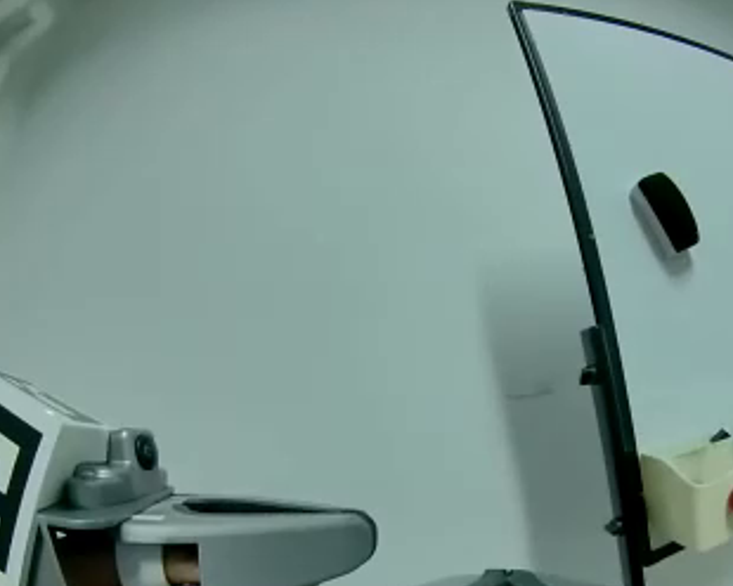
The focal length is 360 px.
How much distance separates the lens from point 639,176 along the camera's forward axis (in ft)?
1.328

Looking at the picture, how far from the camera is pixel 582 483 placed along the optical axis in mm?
677

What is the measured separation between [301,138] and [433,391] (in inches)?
29.46

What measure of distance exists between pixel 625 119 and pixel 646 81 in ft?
0.393

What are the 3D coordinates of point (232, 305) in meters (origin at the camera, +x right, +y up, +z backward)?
(-0.323, -0.023, -0.915)

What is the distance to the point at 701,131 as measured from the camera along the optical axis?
16.52 inches

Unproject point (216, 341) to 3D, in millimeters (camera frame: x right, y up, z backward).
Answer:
(-365, -103, -900)

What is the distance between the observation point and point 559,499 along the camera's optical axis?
0.677m

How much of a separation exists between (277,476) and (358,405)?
0.257 meters

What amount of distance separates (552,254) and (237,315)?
78.7 centimetres

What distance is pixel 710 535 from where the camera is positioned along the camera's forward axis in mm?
187

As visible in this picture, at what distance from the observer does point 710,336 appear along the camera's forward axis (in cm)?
32.9

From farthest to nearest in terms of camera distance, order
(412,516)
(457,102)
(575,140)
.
(457,102) > (412,516) > (575,140)

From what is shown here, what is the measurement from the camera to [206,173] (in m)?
1.024

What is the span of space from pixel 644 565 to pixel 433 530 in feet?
1.759

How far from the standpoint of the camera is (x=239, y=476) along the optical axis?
0.811 metres

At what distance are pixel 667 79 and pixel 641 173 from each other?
0.811 ft

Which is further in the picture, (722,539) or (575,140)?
(575,140)

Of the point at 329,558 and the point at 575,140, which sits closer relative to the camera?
the point at 329,558

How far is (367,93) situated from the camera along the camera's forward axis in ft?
3.393

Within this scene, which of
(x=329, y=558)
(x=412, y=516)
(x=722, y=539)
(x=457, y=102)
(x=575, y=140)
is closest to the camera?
(x=329, y=558)

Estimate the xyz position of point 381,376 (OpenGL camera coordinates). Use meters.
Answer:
(0.030, -0.189, -0.820)
